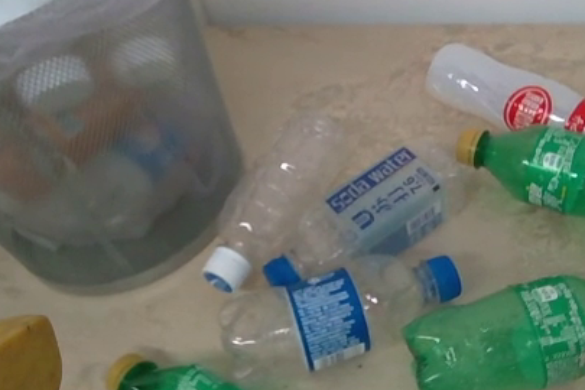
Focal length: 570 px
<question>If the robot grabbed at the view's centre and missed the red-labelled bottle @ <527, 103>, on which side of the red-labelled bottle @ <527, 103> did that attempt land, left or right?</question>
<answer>left</answer>
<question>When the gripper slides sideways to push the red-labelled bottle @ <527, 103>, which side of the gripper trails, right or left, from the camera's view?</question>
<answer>left</answer>
